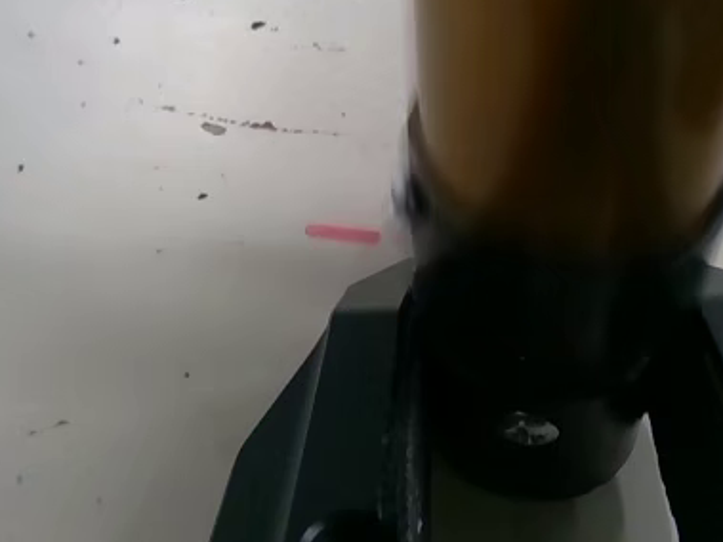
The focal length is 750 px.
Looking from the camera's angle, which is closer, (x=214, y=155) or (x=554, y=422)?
(x=554, y=422)

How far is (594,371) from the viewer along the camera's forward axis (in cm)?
6.9

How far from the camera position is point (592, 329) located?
0.067 metres

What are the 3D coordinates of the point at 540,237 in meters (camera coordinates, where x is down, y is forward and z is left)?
(-0.003, 0.060, -0.015)

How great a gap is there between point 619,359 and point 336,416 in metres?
0.026

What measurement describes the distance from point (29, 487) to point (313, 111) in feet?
0.223

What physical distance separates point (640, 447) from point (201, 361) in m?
0.056

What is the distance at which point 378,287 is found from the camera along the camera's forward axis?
3.13 inches

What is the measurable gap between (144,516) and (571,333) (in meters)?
0.054

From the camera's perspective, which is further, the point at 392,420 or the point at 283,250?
the point at 283,250

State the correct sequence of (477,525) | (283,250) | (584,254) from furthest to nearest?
1. (283,250)
2. (477,525)
3. (584,254)

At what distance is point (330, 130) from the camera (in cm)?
12.5

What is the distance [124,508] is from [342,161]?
0.058 meters

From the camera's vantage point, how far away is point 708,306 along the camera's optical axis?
7.0 cm

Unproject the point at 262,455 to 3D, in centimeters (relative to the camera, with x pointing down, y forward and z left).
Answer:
(1.5, 6.6, 0.8)

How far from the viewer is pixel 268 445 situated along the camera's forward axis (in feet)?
0.219

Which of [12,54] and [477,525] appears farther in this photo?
[12,54]

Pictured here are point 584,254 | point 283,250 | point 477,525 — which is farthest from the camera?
point 283,250

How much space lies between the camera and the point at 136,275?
11.0 cm

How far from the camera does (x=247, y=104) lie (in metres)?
0.128

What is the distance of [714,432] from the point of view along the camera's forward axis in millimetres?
65

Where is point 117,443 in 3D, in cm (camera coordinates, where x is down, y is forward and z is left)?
(2.0, 9.6, 2.8)
